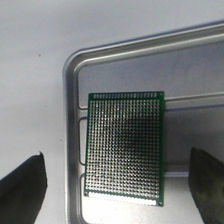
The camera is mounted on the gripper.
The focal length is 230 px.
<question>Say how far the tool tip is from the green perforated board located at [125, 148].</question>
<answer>The distance separating the green perforated board located at [125, 148] from the fingertips is 56 mm.</answer>
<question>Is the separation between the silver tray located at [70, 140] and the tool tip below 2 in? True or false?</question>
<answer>false</answer>
